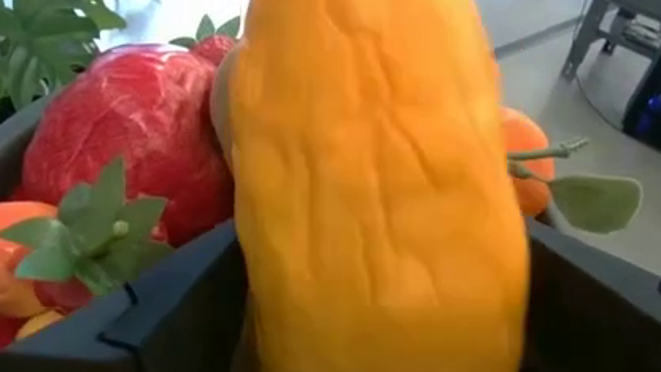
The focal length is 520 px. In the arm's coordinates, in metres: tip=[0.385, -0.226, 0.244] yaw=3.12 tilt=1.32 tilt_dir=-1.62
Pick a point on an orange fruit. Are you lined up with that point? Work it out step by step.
Orange fruit: pixel (374, 191)
Where the gripper would land, going straight down: (388, 244)
Error right in the image ≈ -0.008 m
Error up in the image ≈ -0.017 m (as if seen from straight overhead; perspective puts the point's pixel above the landing spot)
Image right, in the arm's axes = (cos(yaw), sin(yaw)) = (cos(3.12), sin(3.12)) = (-1.000, 0.022)
Image up, in the arm's axes = (-sin(yaw), cos(yaw)) = (-0.022, -1.000)
Move = error right × image right + error up × image up = -0.008 × (-1.000, 0.022) + (-0.017) × (-0.022, -1.000) = (0.008, 0.017) m
Target = tip + move = (0.385, -0.226) + (0.008, 0.017) = (0.393, -0.209) m
Length of the move = √(0.008² + 0.017²) = 0.019 m
Lined up (within 0.02 m)? 0.019 < 0.02, so yes
